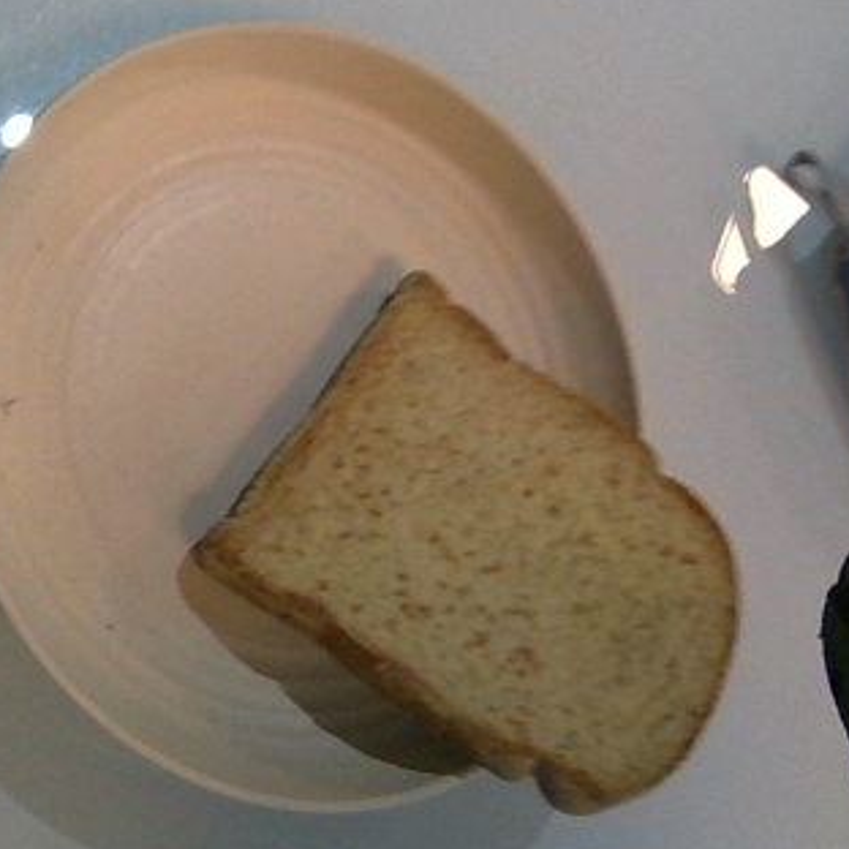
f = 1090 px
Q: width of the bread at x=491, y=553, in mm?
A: 137 mm
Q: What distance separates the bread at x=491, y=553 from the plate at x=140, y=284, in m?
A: 0.127 m
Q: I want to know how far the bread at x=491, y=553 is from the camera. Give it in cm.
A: 30.4 cm
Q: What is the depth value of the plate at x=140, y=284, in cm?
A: 31.9 cm
